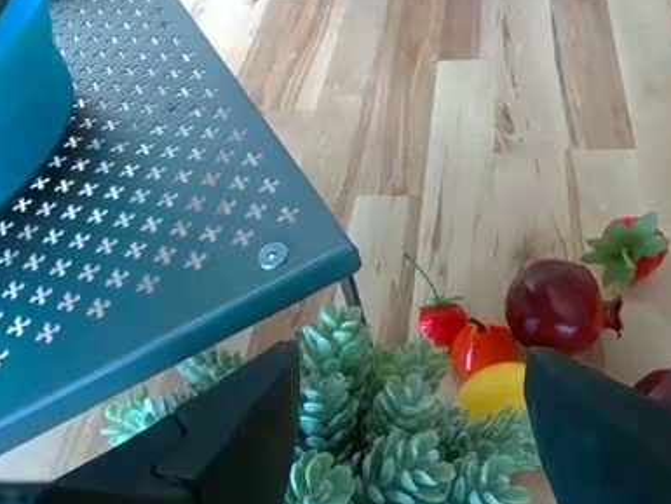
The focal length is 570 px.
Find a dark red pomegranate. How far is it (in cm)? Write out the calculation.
Pixel: (558, 311)
Opposite edges: (506, 306), (621, 306)
Apparent size = 621 - 506 = 115 px
True size ≈ 5.7 cm
Depth = focal length · true size / apparent size = 570 · 5.7 / 115 = 28.3 cm
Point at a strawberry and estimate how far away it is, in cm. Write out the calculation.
Pixel: (631, 248)
Opposite edges: (608, 224), (649, 274)
Apparent size = √((649 - 608)² + (274 - 224)²) = 65 px
True size ≈ 3.5 cm
Depth = focal length · true size / apparent size = 570 · 3.5 / 65 = 30.7 cm
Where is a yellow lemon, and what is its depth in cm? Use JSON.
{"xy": [492, 391], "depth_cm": 25.6}
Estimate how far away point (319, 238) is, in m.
0.18
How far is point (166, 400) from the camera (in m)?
0.17
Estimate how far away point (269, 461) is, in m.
0.08
